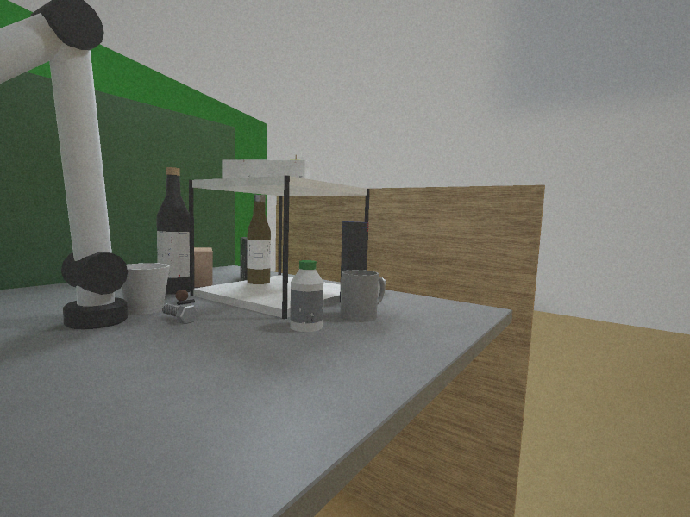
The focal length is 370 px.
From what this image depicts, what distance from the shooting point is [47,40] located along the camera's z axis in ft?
1.762

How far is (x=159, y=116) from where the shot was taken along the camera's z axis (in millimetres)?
1142

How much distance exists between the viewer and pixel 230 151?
53.72 inches

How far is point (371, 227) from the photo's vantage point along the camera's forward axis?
51.73 inches

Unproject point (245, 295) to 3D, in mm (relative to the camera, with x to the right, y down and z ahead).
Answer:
(-223, 82, 827)

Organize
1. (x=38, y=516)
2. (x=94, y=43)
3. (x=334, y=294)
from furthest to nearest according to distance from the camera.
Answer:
(x=334, y=294)
(x=94, y=43)
(x=38, y=516)

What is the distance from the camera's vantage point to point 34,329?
598mm

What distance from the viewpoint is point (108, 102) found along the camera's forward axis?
1025 millimetres

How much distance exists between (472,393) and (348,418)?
910 millimetres

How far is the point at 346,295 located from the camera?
27.96 inches

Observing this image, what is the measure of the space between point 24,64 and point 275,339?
0.536m

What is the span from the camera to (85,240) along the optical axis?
60.4 cm

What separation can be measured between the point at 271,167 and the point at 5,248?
671 millimetres

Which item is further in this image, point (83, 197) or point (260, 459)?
point (83, 197)

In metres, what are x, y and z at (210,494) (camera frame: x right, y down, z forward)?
(-0.095, 0.167, 0.261)

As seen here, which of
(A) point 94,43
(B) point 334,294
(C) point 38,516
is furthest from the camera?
(B) point 334,294

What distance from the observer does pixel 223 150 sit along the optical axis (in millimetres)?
1340

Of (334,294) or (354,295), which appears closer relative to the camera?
(354,295)

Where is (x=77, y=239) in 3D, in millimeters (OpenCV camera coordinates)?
(-437, -30, 603)

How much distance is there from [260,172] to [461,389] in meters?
0.889

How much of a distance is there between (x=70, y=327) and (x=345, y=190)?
575 mm

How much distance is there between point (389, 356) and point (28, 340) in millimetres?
533

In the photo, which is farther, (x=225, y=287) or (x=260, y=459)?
(x=225, y=287)
